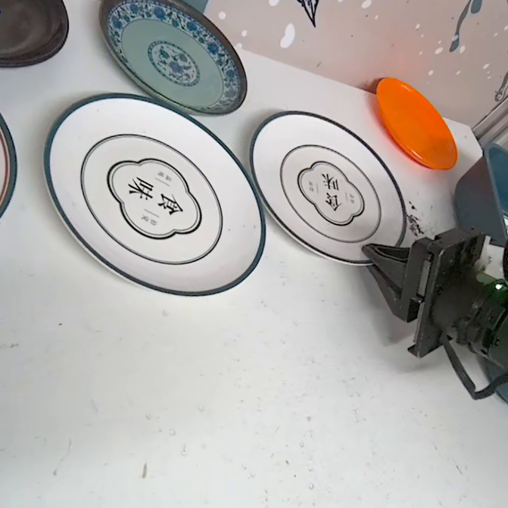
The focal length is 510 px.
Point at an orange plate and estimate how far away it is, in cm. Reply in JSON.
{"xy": [421, 132], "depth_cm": 73.3}
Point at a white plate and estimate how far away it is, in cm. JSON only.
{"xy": [153, 195], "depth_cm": 41.6}
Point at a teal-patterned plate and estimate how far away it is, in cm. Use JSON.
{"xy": [173, 51], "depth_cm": 51.1}
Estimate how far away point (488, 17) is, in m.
0.697
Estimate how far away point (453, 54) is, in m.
0.742
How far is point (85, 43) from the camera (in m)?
0.454
